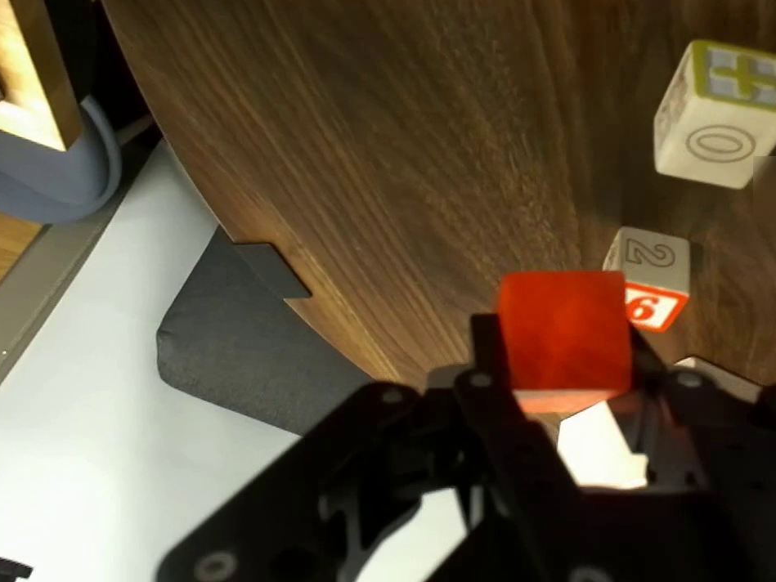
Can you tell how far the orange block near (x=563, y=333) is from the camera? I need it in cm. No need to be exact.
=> 15
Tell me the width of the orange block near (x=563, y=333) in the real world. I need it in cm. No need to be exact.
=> 3
